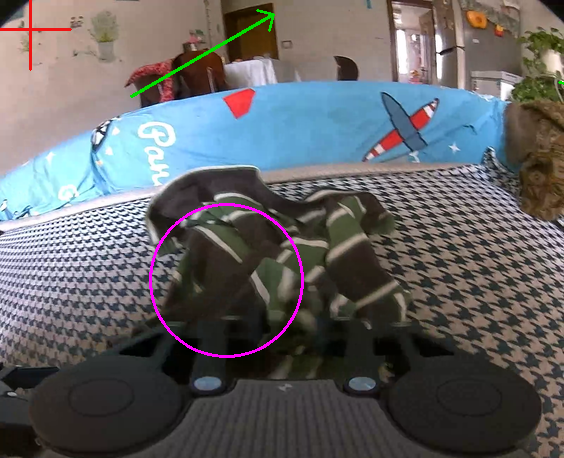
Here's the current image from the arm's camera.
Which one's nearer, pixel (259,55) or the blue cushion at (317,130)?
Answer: the blue cushion at (317,130)
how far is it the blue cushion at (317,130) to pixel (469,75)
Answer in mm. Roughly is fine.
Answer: about 1791 mm
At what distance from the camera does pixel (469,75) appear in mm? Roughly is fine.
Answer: about 1222 mm
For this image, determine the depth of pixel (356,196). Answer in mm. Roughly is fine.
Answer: about 273 mm
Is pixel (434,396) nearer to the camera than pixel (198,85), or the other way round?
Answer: pixel (434,396)
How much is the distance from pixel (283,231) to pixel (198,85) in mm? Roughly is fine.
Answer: about 1500 mm
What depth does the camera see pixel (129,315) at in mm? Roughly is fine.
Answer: about 232 mm
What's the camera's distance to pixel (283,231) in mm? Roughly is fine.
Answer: about 244 mm
